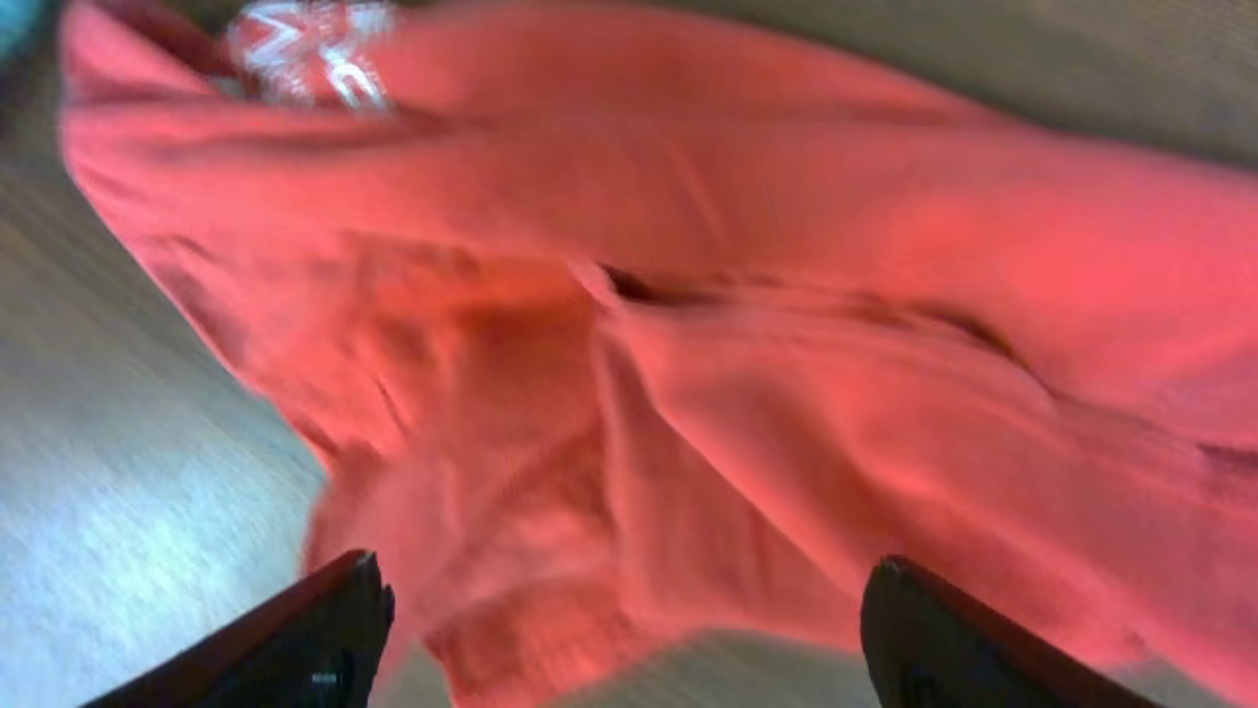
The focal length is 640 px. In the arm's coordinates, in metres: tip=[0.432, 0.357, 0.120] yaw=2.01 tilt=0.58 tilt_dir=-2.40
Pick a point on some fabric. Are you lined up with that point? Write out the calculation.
Fabric: at (704, 323)
Where the gripper would land: (687, 506)
Offset right in the image ≈ 0.006 m
Offset up in the image ≈ 0.055 m
Image right, in the arm's axes = (cos(yaw), sin(yaw)) = (cos(2.01), sin(2.01)) = (-0.425, 0.905)
Image up, in the arm's axes = (-sin(yaw), cos(yaw)) = (-0.905, -0.425)
Move = offset right · image right + offset up · image up = 0.006 · (-0.425, 0.905) + 0.055 · (-0.905, -0.425) = (-0.052, -0.018) m
Goal = tip + move = (0.432, 0.357) + (-0.052, -0.018) = (0.380, 0.339) m
Distance to move = √((-0.052)² + (-0.018)²) = 0.055 m
Lined up (within 0.02 m)? 0.055 ≥ 0.02, so no
